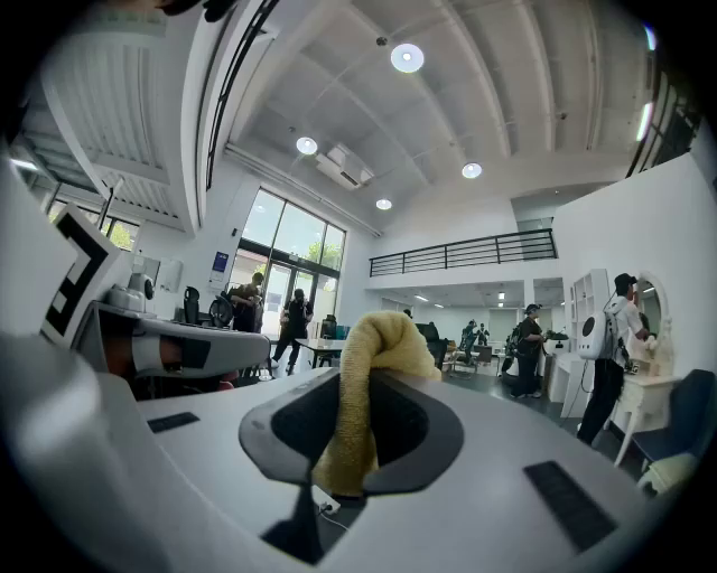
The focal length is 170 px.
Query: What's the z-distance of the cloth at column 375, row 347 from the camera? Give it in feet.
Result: 0.3
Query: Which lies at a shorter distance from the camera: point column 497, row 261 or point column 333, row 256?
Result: point column 497, row 261
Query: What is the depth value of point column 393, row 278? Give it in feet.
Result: 19.1
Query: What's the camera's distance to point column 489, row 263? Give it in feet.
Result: 12.4
